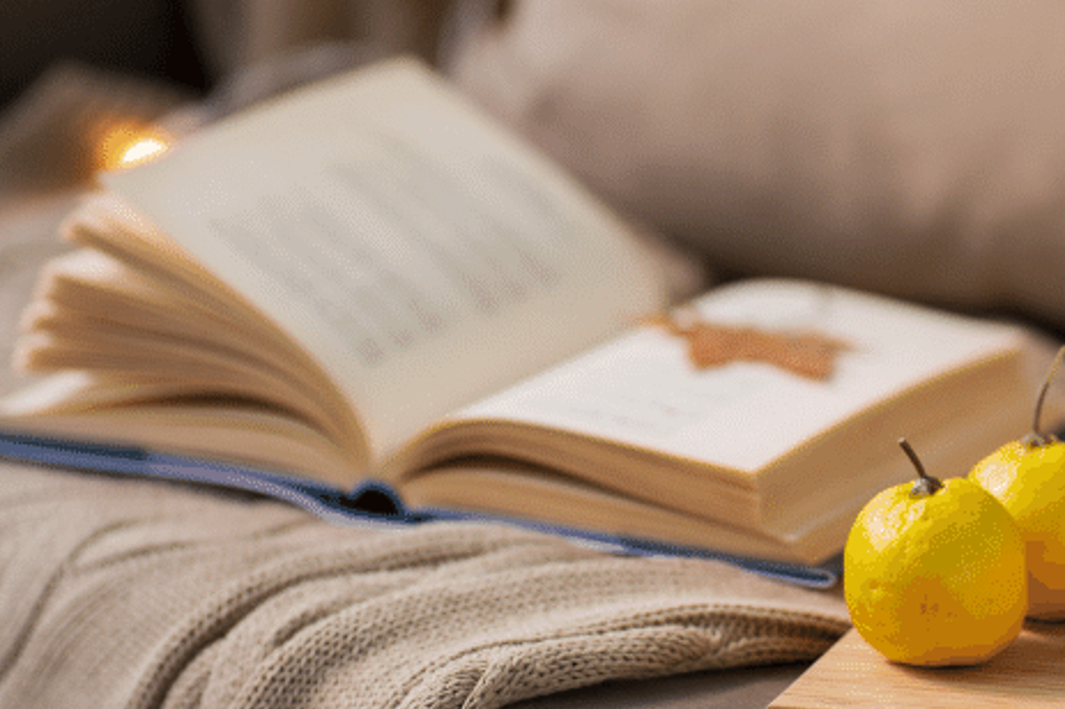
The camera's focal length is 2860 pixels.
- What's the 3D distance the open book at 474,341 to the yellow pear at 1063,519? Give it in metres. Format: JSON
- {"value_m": 0.248}
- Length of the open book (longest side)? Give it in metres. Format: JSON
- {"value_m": 0.299}
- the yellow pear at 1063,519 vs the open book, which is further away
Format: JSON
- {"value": "open book"}
